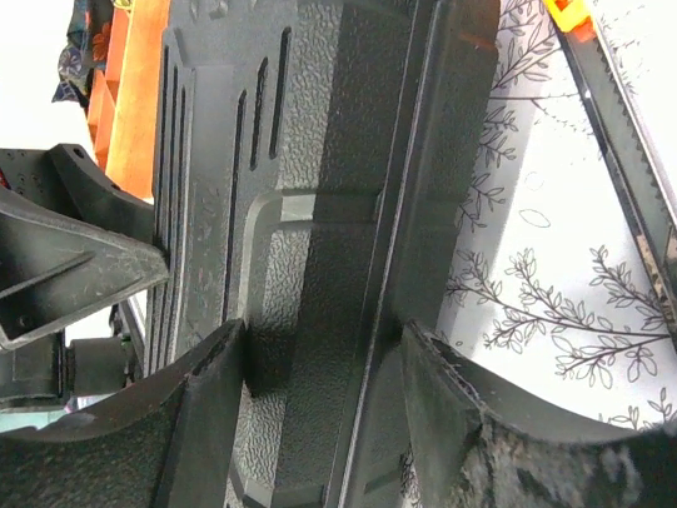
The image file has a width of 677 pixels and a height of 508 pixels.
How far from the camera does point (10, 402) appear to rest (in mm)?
446

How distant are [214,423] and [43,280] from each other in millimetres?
161

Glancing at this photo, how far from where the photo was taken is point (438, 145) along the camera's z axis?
0.422 ft

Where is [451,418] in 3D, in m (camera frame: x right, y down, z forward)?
(0.019, 0.028, 0.082)

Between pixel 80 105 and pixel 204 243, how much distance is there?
1.834 feet

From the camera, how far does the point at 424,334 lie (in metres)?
0.12

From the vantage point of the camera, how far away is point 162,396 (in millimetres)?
84

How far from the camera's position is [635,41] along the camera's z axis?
12.8 cm

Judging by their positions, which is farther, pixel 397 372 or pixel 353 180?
pixel 397 372

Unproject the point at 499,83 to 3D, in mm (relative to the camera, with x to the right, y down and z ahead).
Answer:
(53, -56, 162)

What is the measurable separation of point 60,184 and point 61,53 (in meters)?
0.38

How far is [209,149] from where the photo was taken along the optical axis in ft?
0.55

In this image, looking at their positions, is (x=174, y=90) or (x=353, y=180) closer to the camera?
(x=353, y=180)

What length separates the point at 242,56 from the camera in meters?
0.14

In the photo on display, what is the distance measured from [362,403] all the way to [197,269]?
8.0cm

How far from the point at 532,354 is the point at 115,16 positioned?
1.652 feet

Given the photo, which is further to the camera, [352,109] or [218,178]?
[218,178]

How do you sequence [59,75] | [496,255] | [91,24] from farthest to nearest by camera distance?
[59,75] > [91,24] > [496,255]

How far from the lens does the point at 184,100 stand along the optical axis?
185mm

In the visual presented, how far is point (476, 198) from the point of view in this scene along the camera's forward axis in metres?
0.17

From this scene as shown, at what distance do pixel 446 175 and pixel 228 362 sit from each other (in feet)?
0.25

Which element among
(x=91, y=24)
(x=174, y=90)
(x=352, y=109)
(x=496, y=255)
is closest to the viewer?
(x=352, y=109)

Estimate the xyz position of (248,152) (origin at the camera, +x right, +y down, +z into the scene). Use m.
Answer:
(-0.026, -0.030, 0.143)
